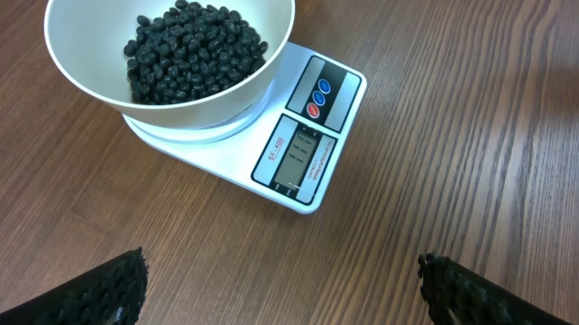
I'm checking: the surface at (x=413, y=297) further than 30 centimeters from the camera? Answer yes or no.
no

